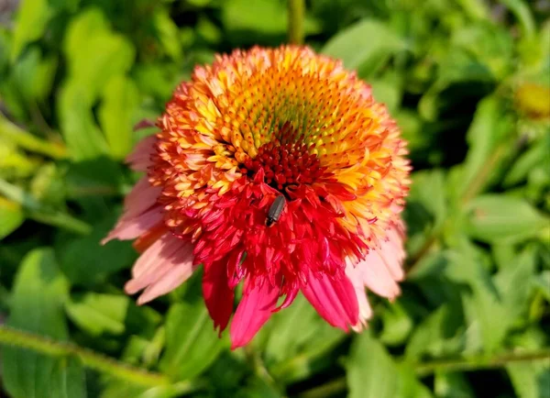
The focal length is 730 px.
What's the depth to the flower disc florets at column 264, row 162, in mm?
144 mm
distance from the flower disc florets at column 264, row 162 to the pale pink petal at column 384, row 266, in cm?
3.3 cm
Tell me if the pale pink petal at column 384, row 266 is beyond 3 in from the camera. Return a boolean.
True
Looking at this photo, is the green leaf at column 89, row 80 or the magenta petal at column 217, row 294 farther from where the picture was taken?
The green leaf
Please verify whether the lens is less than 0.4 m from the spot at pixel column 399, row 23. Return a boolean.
True
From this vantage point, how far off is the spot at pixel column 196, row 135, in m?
0.140 m
